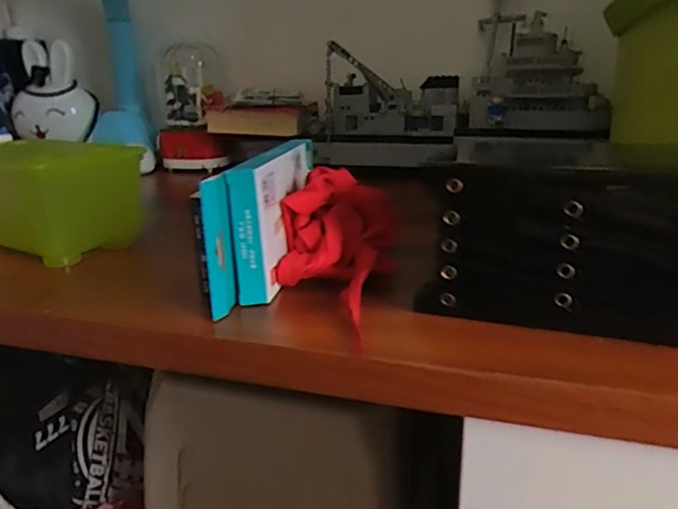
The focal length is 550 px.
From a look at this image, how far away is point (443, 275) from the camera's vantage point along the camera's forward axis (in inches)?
11.98

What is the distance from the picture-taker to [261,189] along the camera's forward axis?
32.0 centimetres

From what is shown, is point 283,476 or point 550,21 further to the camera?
point 550,21

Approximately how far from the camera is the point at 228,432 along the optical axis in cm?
57.1

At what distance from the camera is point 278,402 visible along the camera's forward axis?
21.47 inches

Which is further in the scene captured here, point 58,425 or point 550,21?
point 58,425

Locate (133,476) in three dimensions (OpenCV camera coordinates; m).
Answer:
(-0.277, 0.300, 0.744)

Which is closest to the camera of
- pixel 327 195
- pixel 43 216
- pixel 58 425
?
pixel 327 195

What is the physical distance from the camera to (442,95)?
0.69 metres

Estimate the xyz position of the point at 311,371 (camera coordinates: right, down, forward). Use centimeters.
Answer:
(-1.4, 6.0, 28.6)

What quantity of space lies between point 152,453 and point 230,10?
0.58 meters

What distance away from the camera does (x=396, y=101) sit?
27.51 inches

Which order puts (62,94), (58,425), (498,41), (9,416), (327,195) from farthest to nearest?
1. (9,416)
2. (62,94)
3. (58,425)
4. (498,41)
5. (327,195)

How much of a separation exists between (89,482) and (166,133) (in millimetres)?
486

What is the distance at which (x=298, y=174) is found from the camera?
408mm

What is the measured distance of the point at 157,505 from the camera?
24.73 inches

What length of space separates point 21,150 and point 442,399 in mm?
454

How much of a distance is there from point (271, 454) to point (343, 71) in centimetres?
46.4

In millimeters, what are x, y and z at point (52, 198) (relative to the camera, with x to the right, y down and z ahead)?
(-250, -49, 481)

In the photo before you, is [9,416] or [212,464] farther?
[9,416]

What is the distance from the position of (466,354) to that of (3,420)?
0.98 meters

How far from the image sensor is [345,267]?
0.37 m

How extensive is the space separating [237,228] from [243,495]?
15.17 inches
